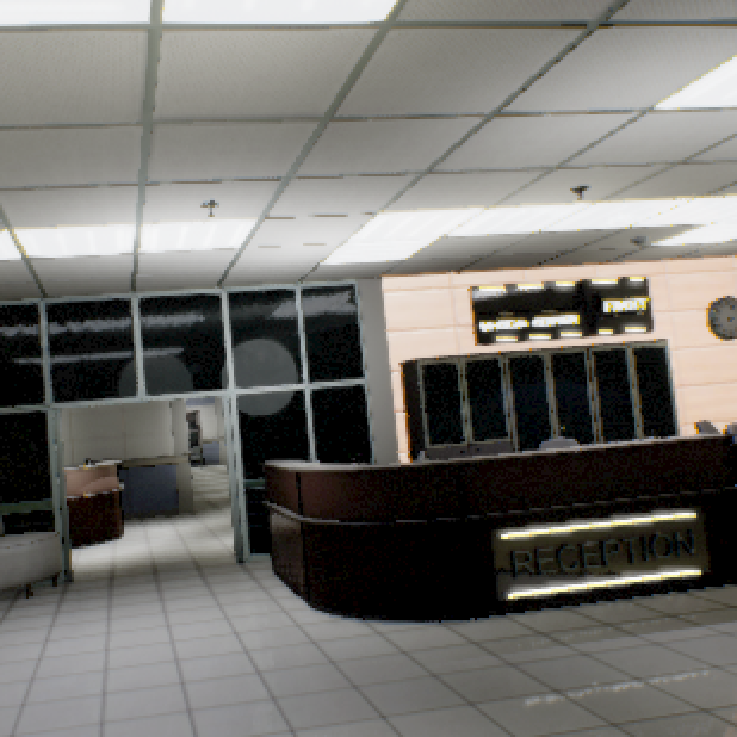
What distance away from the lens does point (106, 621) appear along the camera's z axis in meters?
6.41

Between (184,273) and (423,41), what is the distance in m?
4.94

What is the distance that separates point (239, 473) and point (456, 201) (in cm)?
423

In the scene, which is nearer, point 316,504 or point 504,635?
point 504,635

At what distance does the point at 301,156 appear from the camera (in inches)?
193

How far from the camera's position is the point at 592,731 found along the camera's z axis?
394cm

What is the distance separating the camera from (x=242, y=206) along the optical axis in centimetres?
579

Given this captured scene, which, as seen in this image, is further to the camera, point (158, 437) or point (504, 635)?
point (158, 437)

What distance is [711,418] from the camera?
11.0 m

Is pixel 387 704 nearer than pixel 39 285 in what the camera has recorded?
Yes

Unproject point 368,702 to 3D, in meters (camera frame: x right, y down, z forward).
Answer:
(-0.03, 1.89, 4.36)

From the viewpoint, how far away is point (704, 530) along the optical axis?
264 inches

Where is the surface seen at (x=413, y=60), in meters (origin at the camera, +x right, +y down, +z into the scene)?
(0.18, -1.48, 3.78)

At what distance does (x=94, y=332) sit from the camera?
8.56m

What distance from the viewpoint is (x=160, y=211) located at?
5.61 m

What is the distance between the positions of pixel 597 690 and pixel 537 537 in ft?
5.93

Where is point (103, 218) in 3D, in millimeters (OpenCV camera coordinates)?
(-2045, -1154, 5590)

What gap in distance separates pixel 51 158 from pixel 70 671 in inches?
137

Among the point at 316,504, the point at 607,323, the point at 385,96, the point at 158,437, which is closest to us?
the point at 385,96

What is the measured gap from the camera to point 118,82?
3.48 m

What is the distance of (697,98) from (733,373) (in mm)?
7094

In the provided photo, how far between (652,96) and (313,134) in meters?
1.94

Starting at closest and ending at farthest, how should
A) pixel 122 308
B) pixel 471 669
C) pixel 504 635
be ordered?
pixel 471 669, pixel 504 635, pixel 122 308
